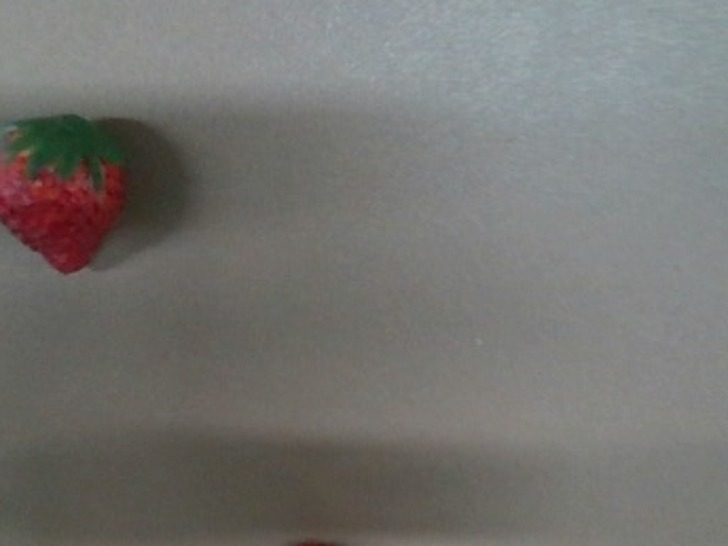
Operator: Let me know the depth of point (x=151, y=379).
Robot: 223mm
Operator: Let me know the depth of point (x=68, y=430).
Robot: 227mm
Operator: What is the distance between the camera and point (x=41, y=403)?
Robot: 225mm
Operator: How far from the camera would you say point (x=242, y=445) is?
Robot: 228mm
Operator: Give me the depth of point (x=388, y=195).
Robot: 213mm
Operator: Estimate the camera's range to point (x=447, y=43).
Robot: 205mm
